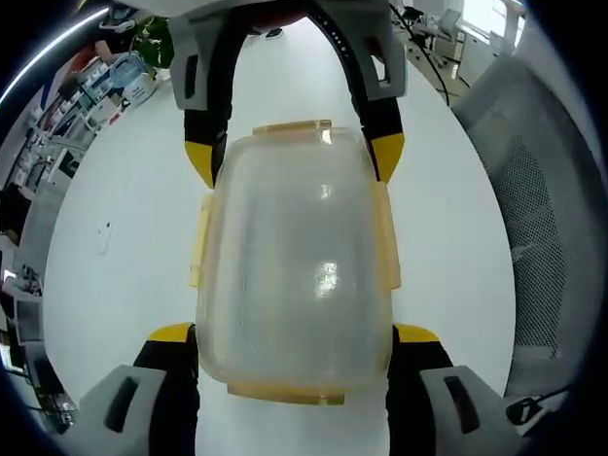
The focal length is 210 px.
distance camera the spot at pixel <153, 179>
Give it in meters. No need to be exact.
0.26 metres or so.

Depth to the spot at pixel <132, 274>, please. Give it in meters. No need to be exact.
0.20 metres from the camera.

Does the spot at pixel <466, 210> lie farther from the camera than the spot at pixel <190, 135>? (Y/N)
Y

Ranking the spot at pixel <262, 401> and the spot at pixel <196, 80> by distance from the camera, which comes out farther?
That would be the spot at pixel <262, 401>.

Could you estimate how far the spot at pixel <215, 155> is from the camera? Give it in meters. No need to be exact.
Roughly 0.12 metres.

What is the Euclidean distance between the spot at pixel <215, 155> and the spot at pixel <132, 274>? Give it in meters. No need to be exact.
Somewhere around 0.21 metres.

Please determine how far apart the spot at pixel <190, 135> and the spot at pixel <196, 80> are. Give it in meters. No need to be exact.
About 0.04 metres apart.

